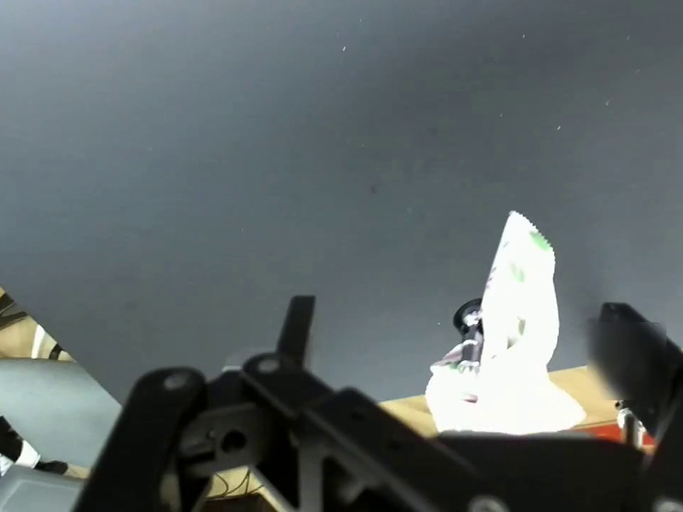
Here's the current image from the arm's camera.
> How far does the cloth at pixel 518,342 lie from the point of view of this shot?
About 0.341m
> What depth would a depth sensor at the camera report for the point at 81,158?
About 0.589m
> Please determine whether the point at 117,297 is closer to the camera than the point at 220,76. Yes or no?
No
